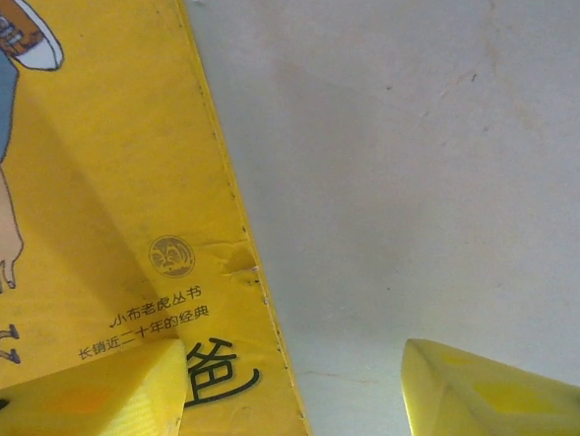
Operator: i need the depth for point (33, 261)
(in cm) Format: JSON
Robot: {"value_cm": 8.9}
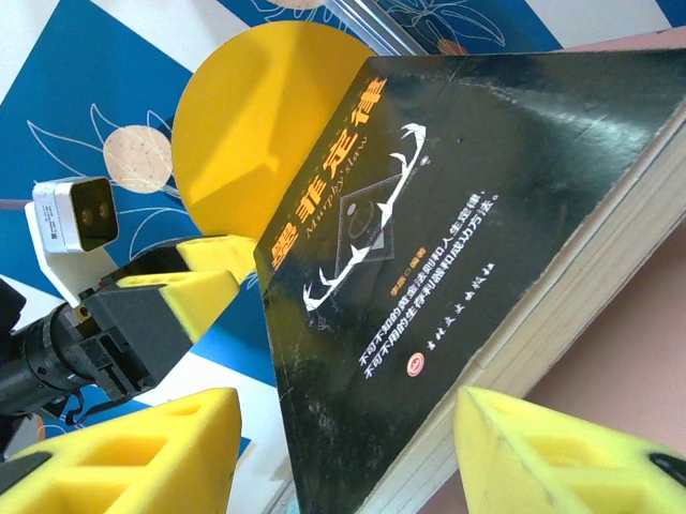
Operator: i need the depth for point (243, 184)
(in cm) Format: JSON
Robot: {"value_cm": 32.6}
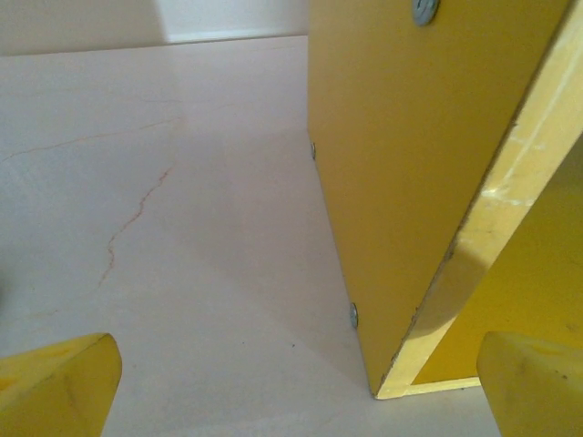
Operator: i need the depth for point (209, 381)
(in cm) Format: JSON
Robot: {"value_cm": 15.2}
